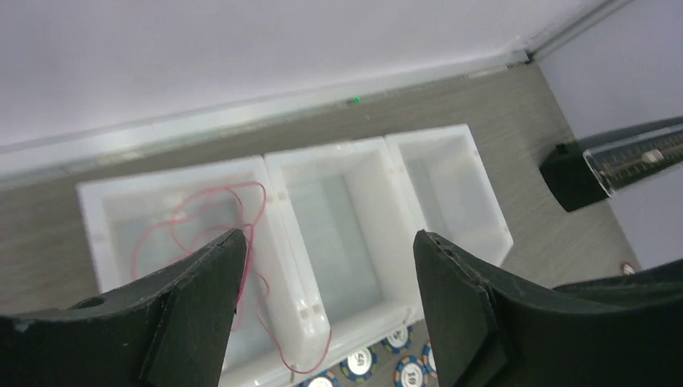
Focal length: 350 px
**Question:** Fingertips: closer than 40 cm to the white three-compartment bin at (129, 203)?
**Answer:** Yep

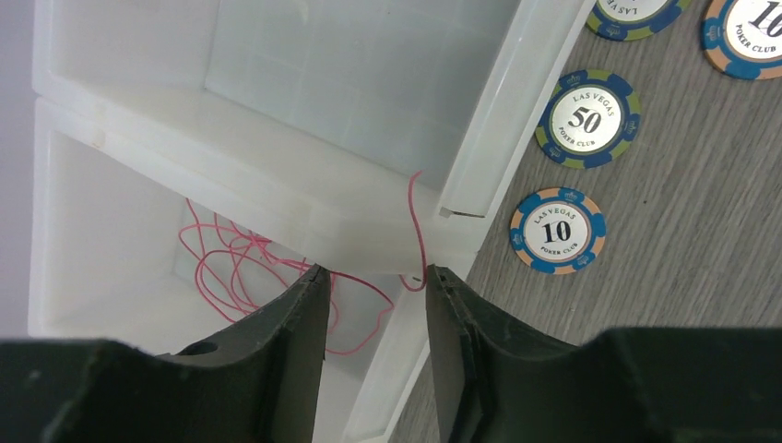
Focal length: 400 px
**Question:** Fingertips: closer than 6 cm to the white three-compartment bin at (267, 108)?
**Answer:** Nope

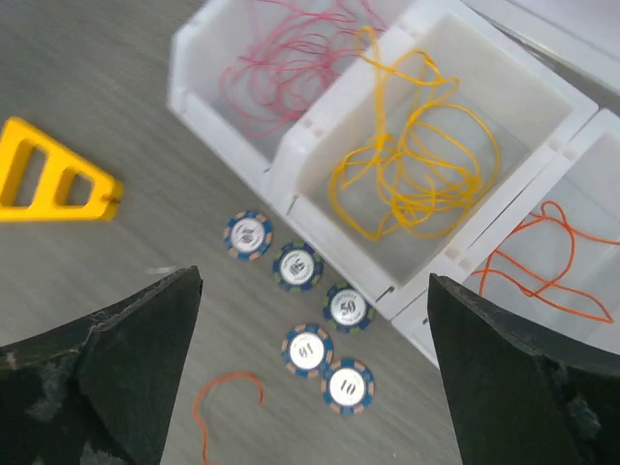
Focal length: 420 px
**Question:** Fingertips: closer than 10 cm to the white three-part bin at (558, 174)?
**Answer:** Nope

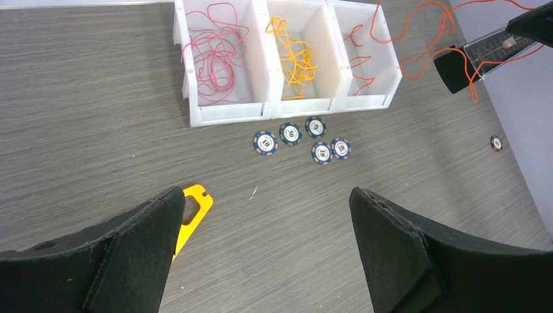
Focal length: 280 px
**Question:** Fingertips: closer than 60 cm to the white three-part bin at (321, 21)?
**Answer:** Yep

